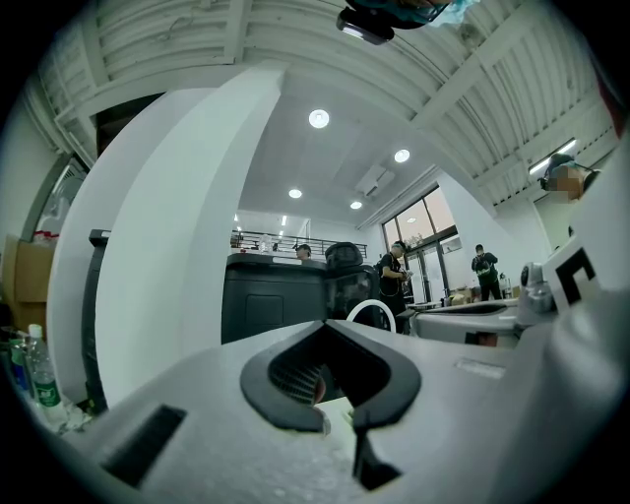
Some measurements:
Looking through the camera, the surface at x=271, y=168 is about 5.01 m away.
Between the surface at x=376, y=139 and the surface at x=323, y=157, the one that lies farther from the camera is the surface at x=323, y=157.
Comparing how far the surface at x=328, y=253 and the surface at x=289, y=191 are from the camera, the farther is the surface at x=289, y=191.
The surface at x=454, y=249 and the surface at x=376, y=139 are 4.66 m apart.
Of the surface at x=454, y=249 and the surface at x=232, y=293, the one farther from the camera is the surface at x=454, y=249.
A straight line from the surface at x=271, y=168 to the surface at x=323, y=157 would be 1.97 m long.
